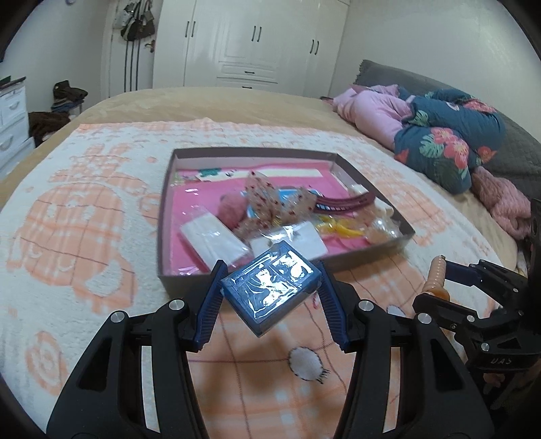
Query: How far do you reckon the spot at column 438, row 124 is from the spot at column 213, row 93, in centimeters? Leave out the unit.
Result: 116.2
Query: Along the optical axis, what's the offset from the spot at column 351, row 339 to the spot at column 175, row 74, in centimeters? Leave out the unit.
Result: 180.1
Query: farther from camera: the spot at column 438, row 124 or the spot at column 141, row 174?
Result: spot at column 438, row 124
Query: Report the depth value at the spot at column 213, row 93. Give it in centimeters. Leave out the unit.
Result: 104.6
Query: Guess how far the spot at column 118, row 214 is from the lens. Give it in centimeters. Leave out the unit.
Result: 20.9
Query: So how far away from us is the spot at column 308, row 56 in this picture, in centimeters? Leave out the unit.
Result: 214.2
